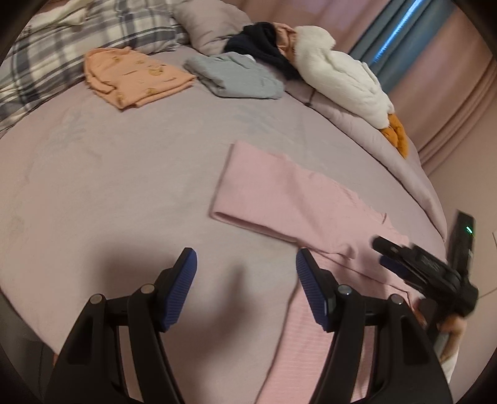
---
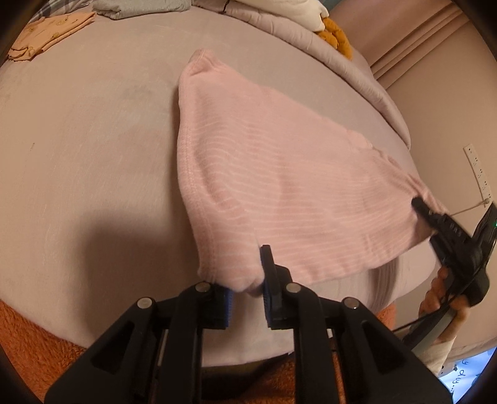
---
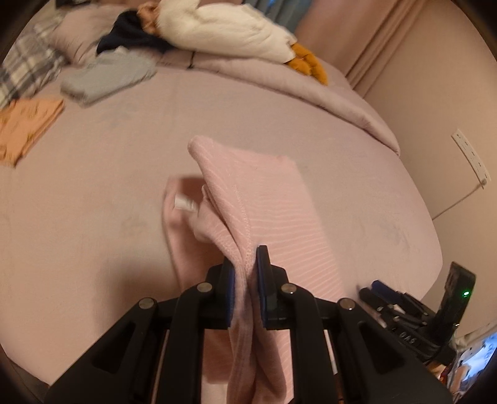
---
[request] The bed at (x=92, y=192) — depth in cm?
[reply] 18.3 centimeters.
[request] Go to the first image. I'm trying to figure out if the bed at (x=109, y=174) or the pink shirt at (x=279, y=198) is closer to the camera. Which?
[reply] The bed.
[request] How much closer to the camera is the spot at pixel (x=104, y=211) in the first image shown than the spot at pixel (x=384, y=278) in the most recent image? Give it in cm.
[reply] 12.7 centimeters.
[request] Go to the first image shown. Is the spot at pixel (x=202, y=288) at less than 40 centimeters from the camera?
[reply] Yep.
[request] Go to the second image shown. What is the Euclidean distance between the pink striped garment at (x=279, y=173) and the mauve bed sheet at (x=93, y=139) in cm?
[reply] 17.3 centimeters.
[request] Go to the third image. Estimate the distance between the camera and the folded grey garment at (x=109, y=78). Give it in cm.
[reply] 27.6 centimeters.
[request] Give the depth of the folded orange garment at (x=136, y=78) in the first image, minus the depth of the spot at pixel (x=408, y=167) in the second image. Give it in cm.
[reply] -31.5 centimeters.
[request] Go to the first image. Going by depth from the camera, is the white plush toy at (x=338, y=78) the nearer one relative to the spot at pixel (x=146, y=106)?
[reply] Nope.
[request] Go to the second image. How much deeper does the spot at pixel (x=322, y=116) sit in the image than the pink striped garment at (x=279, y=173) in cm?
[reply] 9.4 centimeters.
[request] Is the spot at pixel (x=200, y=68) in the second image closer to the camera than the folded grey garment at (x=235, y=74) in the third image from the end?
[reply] Yep.
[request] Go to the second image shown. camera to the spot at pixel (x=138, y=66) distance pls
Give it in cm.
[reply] 16.0 centimeters.
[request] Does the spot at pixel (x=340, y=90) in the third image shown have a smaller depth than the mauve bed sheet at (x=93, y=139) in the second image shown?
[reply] Nope.
